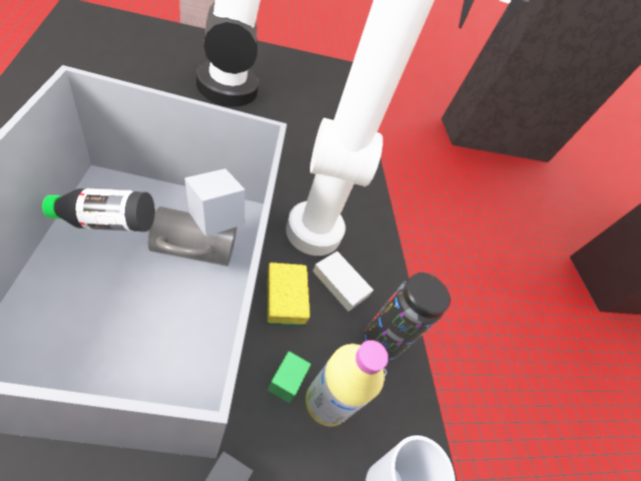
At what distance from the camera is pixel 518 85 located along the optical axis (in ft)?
6.747

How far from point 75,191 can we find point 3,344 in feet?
0.634

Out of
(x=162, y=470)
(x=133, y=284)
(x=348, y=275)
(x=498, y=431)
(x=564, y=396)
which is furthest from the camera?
(x=564, y=396)

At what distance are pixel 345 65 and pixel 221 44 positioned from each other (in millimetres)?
432

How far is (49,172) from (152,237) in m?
0.161

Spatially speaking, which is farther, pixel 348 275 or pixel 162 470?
pixel 348 275

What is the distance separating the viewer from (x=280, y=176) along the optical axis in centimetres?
73.3

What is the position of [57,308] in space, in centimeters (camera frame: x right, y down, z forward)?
(-33.0, 8.5, 48.6)

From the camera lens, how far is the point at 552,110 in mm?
2200

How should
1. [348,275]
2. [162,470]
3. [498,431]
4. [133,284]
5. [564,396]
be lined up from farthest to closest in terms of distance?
1. [564,396]
2. [498,431]
3. [348,275]
4. [133,284]
5. [162,470]

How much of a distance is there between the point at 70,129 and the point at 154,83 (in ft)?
1.005

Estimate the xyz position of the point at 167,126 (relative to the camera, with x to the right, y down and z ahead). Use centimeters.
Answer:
(-22.2, -16.5, 56.4)

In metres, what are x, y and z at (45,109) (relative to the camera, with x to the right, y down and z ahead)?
(-0.340, -0.162, 0.479)

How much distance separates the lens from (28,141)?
1.509ft

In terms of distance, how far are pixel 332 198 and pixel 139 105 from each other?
0.298 metres

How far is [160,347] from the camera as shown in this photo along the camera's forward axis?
1.606ft

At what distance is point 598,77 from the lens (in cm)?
205.0

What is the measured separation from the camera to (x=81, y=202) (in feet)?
1.559

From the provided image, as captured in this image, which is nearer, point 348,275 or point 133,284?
point 133,284

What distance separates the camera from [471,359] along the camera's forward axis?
1.484 meters

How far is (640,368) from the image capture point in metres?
1.676

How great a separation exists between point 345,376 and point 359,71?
0.327m
